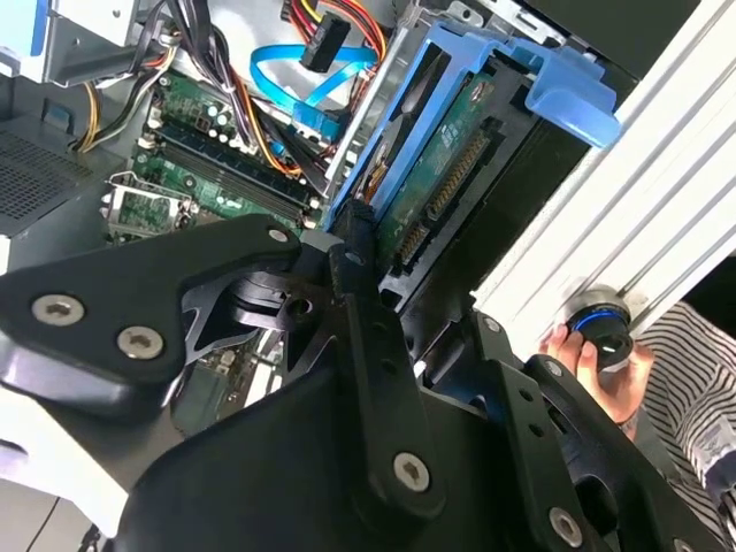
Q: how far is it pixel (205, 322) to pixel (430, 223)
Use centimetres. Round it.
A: roughly 6 cm
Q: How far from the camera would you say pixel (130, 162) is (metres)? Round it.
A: roughly 0.40 m
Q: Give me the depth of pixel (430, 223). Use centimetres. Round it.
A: roughly 12 cm
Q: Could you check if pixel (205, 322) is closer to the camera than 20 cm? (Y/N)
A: Y
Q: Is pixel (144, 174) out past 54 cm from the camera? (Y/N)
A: N
